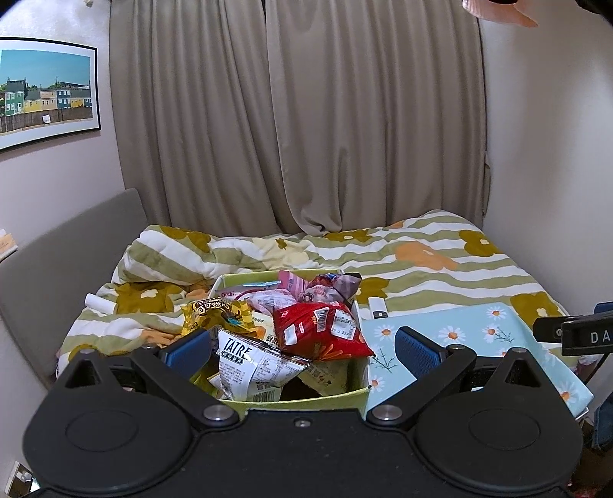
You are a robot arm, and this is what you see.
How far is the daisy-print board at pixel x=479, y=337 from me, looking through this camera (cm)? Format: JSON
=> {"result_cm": 51}
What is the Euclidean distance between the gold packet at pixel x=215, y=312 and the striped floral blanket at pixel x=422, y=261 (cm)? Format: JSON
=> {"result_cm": 94}
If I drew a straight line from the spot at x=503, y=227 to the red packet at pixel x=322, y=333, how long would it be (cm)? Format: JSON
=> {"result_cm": 154}
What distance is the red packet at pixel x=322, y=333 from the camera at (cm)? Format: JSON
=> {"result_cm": 35}
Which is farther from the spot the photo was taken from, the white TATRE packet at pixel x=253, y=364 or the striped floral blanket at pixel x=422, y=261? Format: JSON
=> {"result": "striped floral blanket"}
